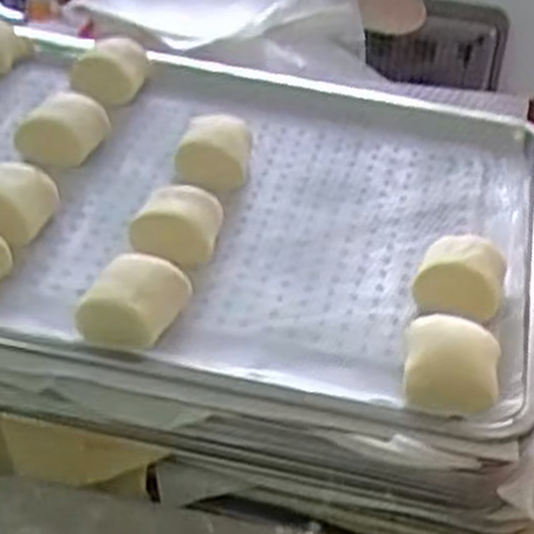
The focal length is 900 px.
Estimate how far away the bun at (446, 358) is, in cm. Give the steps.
Edge pixels: (450, 315), (451, 413)
Real size ≈ 6.5 cm
Size in pixels = sqrt((451 - 450)^2 + (413 - 315)^2) = 98 px
Depth = focal length * real size / size in pixels = 900 * 6.5 / 98 = 59.7 cm
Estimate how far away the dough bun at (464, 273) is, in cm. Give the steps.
Edge pixels: (413, 279), (504, 279)
Real size ≈ 6.8 cm
Size in pixels = 504 - 413 = 91 px
Depth = focal length * real size / size in pixels = 900 * 6.8 / 91 = 67.3 cm
